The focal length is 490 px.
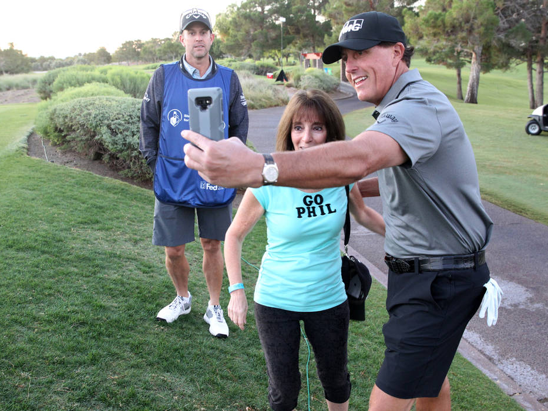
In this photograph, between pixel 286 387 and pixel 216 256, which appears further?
pixel 216 256

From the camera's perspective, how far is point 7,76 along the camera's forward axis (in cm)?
6048

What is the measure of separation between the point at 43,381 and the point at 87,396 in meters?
0.30

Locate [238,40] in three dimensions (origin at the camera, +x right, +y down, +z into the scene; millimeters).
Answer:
(-4726, -22092, 66037)

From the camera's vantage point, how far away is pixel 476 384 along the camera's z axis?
386cm

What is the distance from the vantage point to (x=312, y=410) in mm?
3418

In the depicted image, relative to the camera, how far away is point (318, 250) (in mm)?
2660

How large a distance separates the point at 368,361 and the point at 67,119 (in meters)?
8.12

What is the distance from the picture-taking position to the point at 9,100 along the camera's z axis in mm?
34806

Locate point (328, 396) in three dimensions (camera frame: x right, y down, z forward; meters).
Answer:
(0.32, 1.10, 2.85)

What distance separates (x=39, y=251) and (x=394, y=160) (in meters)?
4.51

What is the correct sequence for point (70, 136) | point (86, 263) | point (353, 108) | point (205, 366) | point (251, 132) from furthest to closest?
point (353, 108) > point (251, 132) > point (70, 136) > point (86, 263) > point (205, 366)

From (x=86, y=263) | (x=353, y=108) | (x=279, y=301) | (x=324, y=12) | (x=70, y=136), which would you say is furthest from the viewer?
(x=324, y=12)

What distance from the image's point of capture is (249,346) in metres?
4.07

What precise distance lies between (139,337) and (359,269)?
76.9 inches

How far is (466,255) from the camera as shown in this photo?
2.24 metres

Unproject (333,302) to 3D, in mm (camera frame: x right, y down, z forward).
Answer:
(329, 533, 2705)

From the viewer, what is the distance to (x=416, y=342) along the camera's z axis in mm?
2197

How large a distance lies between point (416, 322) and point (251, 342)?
218 cm

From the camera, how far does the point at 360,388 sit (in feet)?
12.1

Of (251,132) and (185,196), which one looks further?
(251,132)

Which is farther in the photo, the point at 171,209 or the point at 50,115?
the point at 50,115

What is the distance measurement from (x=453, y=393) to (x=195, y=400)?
1.93 metres
